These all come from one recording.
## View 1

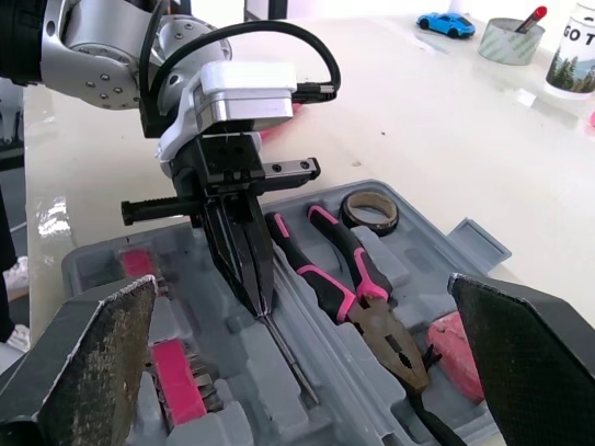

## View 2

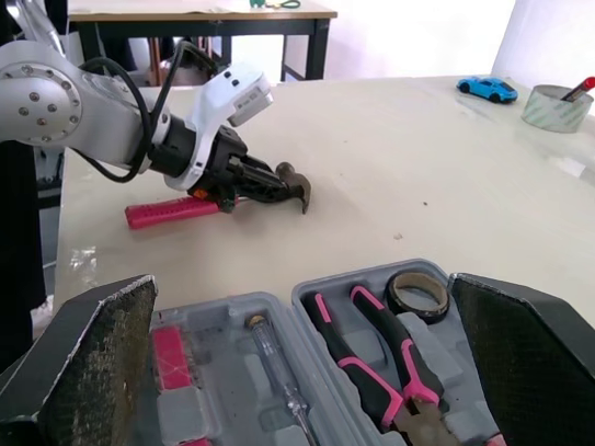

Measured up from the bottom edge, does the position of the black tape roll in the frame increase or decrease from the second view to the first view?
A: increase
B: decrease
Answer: A: increase
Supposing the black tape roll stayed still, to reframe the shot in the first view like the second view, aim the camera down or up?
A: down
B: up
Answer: B: up
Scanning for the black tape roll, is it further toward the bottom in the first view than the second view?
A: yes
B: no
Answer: B: no
